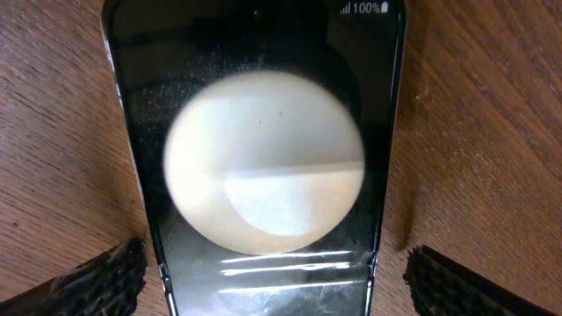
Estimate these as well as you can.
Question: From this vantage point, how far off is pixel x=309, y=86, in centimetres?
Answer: 7 centimetres

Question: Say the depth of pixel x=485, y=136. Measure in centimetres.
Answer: 9 centimetres

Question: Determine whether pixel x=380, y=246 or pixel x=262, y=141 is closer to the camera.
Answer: pixel x=262, y=141

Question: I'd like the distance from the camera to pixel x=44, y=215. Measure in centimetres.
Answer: 9 centimetres

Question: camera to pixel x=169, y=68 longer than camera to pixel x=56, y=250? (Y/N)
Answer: N

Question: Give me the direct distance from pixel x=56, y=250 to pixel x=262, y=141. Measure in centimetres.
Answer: 8 centimetres

